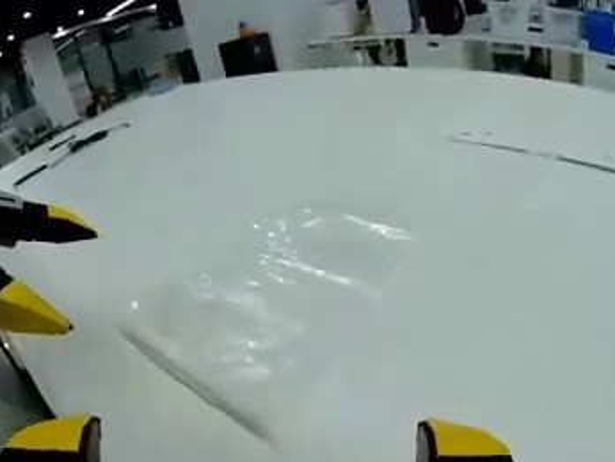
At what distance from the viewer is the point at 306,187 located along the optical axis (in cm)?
46.3

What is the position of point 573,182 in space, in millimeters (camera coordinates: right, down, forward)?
(338, -61, 381)

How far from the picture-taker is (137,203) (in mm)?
515

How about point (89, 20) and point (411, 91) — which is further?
point (89, 20)

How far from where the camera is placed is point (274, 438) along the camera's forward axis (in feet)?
0.64

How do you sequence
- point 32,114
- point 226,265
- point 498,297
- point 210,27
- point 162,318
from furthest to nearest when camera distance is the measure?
point 32,114 > point 210,27 > point 226,265 > point 162,318 > point 498,297

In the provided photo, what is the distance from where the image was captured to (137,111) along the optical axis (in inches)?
52.01

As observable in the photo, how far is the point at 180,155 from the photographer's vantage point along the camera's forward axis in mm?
676

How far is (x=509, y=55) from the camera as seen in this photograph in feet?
10.62

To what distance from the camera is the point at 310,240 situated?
365 millimetres

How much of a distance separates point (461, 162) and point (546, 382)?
334 mm

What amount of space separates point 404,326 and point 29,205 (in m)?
0.29

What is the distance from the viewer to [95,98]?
471.1 cm

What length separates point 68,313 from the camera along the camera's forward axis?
313 millimetres

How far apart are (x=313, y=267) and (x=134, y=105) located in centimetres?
151.3

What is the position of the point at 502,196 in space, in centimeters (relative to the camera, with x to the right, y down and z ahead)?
(22.0, -3.9, 37.9)

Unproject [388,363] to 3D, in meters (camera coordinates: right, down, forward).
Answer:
(0.054, 0.085, 0.230)

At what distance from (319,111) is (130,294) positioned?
1.890 feet

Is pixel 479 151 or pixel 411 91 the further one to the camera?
pixel 411 91

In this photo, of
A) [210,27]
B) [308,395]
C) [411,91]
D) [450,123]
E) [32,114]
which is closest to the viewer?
[308,395]

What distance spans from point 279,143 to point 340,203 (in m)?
0.26

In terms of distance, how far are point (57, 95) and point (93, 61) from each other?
2.449ft

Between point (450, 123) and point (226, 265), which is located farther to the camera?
point (450, 123)
